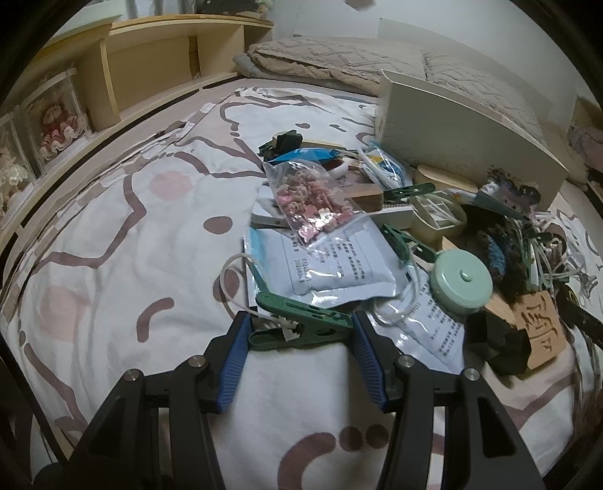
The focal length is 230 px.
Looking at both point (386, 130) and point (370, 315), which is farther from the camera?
point (386, 130)

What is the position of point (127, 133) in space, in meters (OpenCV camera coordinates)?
(-0.392, -0.286, 0.362)

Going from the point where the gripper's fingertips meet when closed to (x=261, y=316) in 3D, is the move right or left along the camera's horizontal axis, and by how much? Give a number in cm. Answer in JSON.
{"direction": "left", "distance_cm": 1.9}

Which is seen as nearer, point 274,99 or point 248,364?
point 248,364

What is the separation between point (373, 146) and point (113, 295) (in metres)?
0.277

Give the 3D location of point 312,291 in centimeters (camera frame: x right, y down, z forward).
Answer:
(0.7, 1.8, 12.5)

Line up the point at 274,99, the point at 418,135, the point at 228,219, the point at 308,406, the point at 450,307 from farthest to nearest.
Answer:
the point at 274,99
the point at 418,135
the point at 228,219
the point at 450,307
the point at 308,406

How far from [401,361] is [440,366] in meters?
0.060

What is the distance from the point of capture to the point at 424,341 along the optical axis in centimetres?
11.4

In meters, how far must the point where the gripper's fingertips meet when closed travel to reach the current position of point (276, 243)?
0.048

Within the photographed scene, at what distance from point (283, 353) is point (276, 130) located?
31.4cm

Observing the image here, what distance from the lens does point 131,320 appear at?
10.4cm

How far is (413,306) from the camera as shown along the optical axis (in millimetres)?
128

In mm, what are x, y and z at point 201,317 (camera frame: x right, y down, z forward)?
(-54, 33, 116)

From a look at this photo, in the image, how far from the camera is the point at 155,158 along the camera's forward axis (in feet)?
0.752

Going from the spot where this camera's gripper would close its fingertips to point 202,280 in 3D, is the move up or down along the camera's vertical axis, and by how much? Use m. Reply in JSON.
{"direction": "up", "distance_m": 0.021}

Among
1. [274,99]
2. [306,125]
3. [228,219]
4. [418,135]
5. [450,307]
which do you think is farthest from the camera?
[274,99]

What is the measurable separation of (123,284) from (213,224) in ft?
0.260

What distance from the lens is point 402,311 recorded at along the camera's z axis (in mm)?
126

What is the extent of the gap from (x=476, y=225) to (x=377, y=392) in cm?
16.9

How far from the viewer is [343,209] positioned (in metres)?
0.154

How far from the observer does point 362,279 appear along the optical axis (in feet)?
0.427

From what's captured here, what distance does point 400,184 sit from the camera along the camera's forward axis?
206mm

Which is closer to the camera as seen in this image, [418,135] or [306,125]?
[418,135]

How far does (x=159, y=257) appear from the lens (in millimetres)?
137

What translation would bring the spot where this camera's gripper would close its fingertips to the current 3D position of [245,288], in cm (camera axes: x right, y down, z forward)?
(-3.1, -1.7, 0.3)

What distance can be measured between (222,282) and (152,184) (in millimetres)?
149
